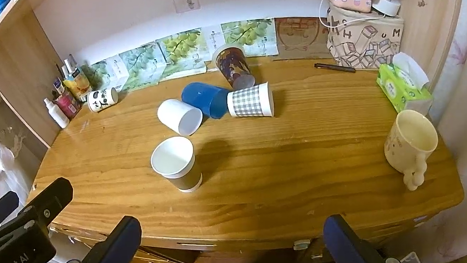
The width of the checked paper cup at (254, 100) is 5.7cm.
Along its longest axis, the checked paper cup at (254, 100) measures 9.1cm.
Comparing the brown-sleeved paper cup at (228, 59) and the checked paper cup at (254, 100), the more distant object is the brown-sleeved paper cup.
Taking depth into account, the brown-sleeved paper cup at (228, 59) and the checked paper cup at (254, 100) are 15.7cm apart.
